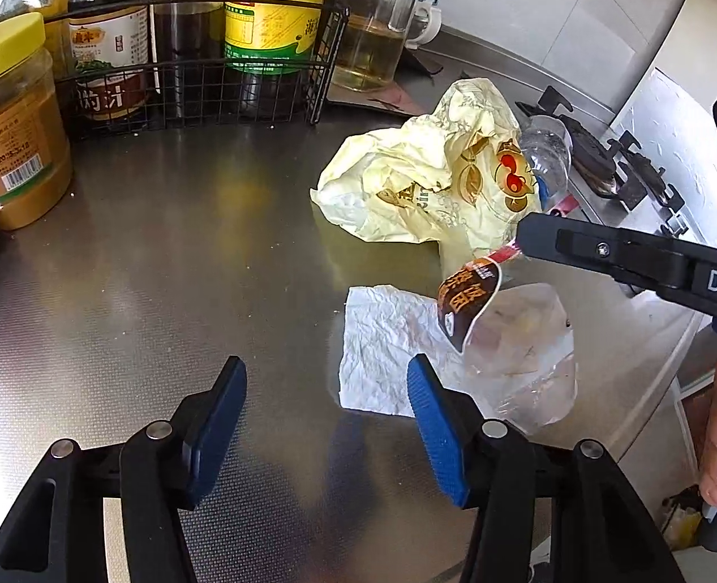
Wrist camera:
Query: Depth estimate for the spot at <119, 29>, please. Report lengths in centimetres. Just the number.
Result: 12.0
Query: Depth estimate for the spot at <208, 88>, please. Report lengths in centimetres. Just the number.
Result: 18.9
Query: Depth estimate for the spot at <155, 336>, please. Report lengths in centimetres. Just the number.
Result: 13.0
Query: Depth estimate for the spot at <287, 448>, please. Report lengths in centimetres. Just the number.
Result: 12.5
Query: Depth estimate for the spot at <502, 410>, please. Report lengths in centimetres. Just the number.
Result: 14.9
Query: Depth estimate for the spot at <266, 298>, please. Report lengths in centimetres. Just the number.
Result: 15.7
